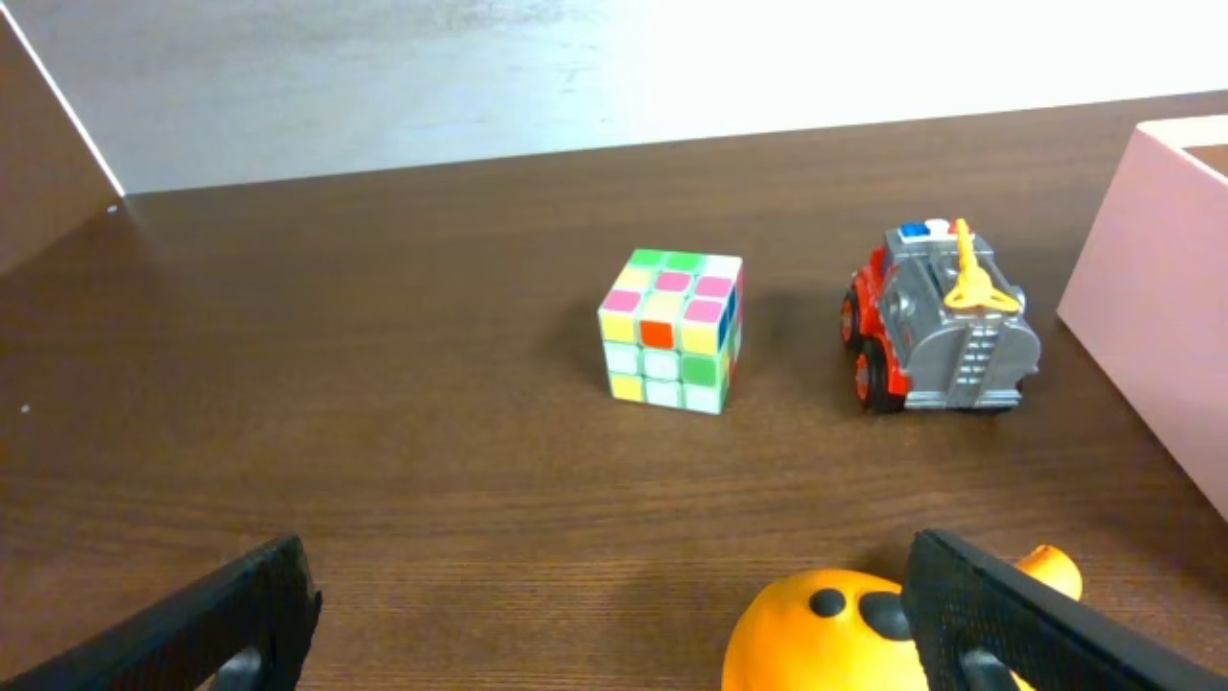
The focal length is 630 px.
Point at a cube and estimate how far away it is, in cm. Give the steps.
Location: (672, 306)
Endpoints: (662, 405), (677, 252)
Size in pixels = sqrt((677 - 662)**2 + (405 - 252)**2) = 154 px
Actual size ~ 7.6 cm
Depth = focal length * actual size / size in pixels = 630 * 7.6 / 154 = 31.1 cm
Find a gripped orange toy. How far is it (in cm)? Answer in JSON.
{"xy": [820, 636], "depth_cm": 16.7}
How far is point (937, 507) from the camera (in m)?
0.251
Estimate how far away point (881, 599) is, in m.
0.168
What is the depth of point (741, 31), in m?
0.520
